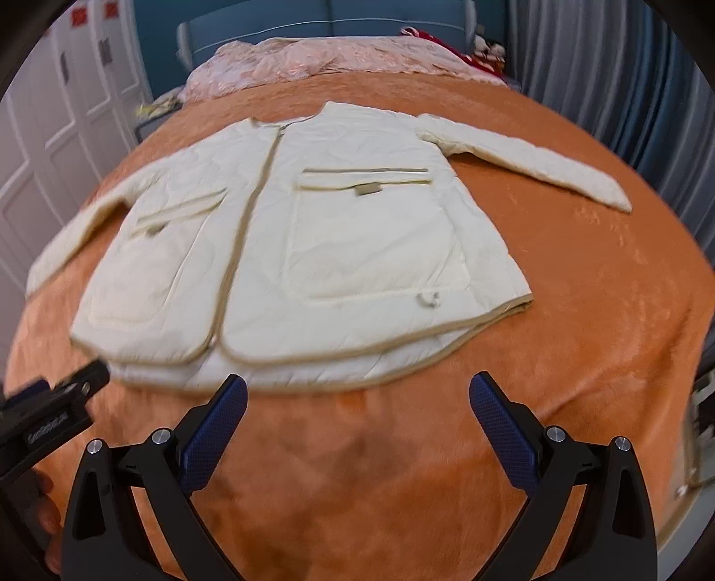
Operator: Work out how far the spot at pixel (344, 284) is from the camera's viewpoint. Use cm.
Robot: 20.7
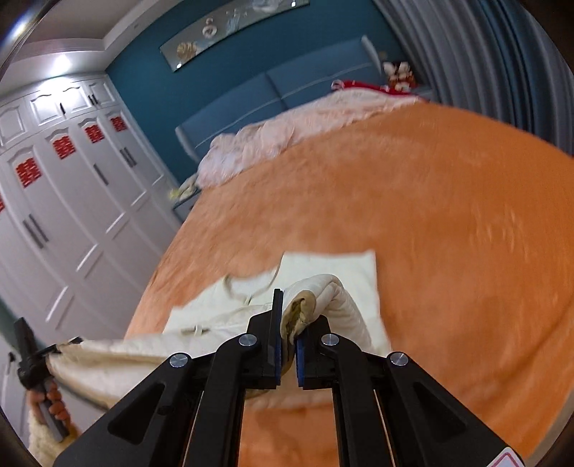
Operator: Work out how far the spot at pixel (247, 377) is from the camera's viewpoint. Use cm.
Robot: 6.8
